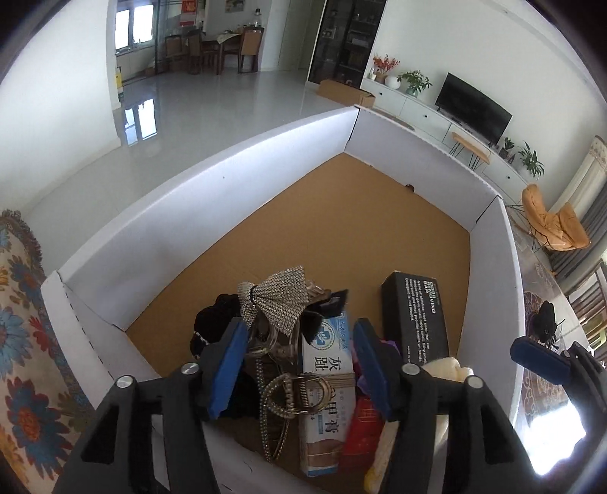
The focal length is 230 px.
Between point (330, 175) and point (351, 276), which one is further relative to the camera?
point (330, 175)

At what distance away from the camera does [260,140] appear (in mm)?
210

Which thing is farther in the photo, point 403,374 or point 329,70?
point 329,70

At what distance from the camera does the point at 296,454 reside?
0.128 m

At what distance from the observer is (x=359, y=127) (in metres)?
0.347

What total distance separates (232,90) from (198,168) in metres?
2.632

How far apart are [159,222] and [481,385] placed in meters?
0.215

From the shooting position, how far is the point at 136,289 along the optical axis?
16.7 cm

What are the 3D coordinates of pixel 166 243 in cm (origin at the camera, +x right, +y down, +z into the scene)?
(-11.2, -1.9, 17.8)

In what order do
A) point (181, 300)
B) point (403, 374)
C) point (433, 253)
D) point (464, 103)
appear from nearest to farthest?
point (403, 374) < point (181, 300) < point (433, 253) < point (464, 103)

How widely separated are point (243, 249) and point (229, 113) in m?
1.888

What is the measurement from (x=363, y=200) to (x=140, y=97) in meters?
2.928

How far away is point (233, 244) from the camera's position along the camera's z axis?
238 millimetres

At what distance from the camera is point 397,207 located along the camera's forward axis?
0.316 metres

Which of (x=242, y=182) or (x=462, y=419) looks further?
(x=242, y=182)

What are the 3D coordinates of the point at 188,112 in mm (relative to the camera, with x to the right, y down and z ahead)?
(-982, -1381, 1608)

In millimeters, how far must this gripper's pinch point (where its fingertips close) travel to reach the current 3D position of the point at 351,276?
118

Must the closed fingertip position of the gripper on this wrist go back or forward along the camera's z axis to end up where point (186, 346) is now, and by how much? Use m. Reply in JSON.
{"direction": "forward", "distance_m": 0.040}

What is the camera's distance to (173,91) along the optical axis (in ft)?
6.144

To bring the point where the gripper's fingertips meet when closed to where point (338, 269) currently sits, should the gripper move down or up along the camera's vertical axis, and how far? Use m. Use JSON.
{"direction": "up", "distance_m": 0.031}

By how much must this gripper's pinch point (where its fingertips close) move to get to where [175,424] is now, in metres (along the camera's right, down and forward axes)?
(-0.031, 0.006, -0.087)

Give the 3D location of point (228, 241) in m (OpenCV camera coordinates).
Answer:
(-0.072, -0.025, 0.240)

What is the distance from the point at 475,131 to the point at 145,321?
3097mm

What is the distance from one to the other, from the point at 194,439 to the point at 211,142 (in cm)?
159.5

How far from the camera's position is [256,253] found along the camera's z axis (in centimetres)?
23.5

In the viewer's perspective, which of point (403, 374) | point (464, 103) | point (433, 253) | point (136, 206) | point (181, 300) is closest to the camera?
point (403, 374)

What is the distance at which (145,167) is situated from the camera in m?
1.103
